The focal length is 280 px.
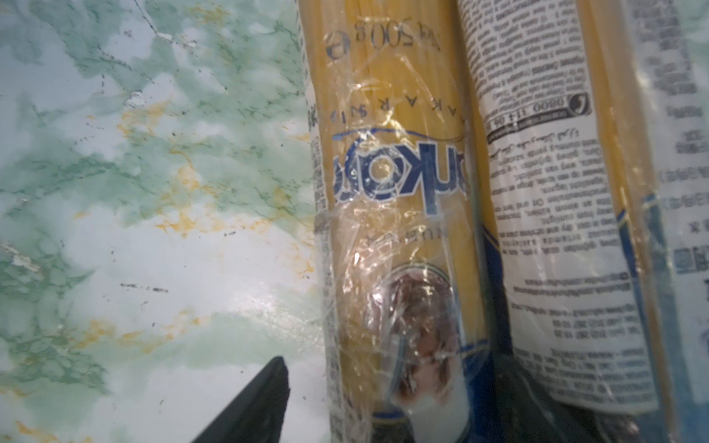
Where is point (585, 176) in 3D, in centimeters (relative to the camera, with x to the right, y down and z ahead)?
(7.1, -1.3, 7.5)

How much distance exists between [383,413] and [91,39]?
0.24 metres

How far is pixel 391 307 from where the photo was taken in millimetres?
88

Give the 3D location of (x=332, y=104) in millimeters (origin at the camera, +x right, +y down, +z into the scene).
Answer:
(-7, -38, 97)

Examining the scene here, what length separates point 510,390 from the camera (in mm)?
81

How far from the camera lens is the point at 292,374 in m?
0.13

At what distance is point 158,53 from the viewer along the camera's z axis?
6.43 inches

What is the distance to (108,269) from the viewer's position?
0.531 ft

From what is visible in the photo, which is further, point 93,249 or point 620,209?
point 93,249

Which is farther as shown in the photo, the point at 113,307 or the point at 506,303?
the point at 113,307

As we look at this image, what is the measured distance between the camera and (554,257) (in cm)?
7.8

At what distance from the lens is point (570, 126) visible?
0.252 feet

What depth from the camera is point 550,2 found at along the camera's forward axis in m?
0.08

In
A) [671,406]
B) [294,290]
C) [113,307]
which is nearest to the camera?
[671,406]

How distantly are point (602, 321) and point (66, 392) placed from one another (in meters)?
0.24

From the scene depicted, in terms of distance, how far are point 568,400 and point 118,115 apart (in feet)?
0.78

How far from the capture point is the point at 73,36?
0.18m

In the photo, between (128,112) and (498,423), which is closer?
(498,423)

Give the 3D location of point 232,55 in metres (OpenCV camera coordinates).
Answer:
(-0.063, -0.082, 0.152)

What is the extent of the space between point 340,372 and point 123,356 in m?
0.13

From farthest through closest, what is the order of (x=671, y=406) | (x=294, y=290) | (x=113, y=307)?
1. (x=113, y=307)
2. (x=294, y=290)
3. (x=671, y=406)

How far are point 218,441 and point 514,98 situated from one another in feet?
0.40
